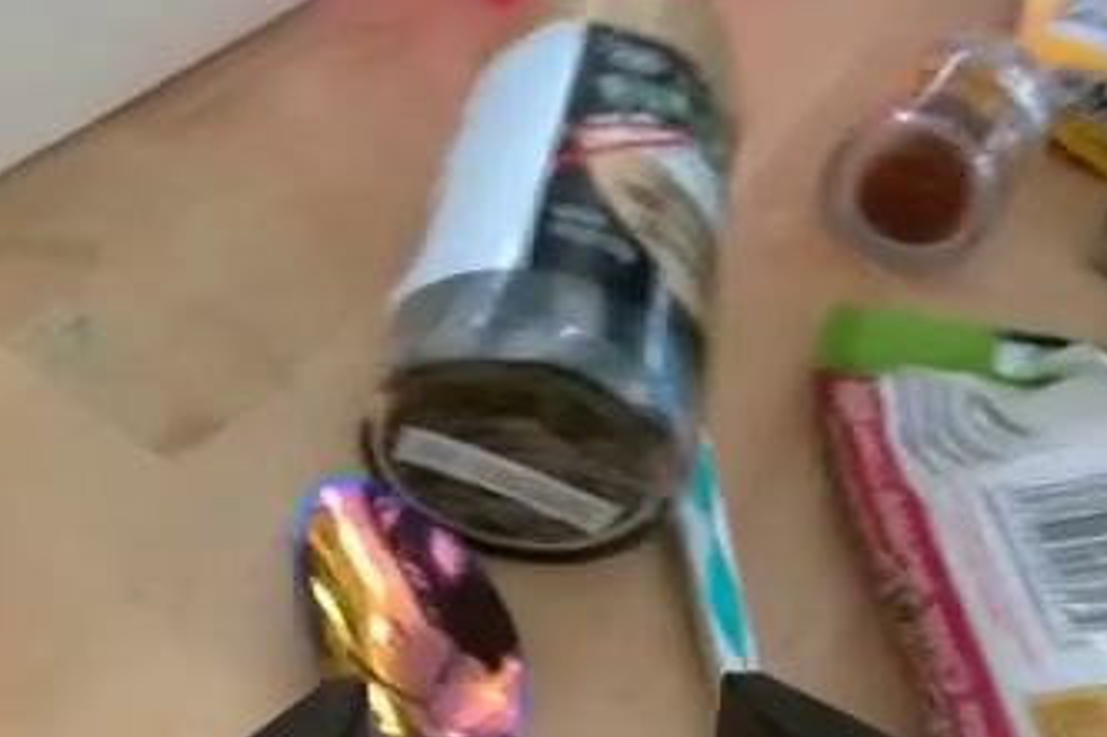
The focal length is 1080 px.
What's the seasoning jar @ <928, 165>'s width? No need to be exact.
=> 3 cm
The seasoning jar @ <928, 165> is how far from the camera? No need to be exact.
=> 25 cm
